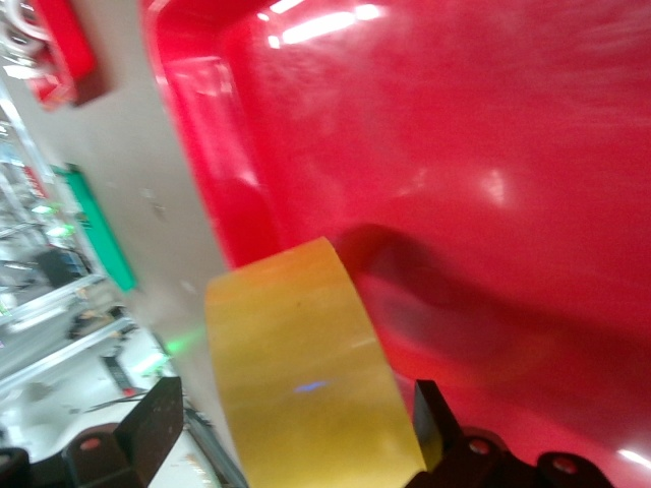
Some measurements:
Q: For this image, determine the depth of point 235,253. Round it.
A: 23 cm
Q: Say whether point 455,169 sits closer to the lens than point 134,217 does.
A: Yep
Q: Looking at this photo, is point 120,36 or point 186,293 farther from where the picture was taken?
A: Point 186,293
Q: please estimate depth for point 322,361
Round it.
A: 12 cm
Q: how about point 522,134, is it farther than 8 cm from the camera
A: Yep
